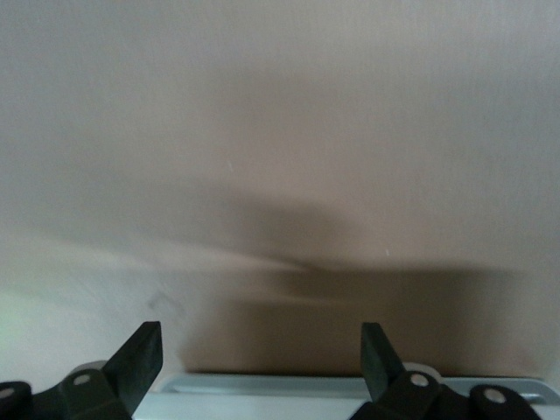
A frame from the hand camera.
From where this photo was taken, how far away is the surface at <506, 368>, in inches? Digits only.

9.0

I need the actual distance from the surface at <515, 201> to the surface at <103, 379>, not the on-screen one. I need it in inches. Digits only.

7.3

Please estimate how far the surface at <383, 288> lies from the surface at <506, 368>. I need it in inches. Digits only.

4.5

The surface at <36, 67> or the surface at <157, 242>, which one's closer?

surface at <36, 67>

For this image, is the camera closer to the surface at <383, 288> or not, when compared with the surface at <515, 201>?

nope

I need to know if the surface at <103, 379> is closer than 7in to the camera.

yep

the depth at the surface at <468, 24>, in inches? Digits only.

4.9

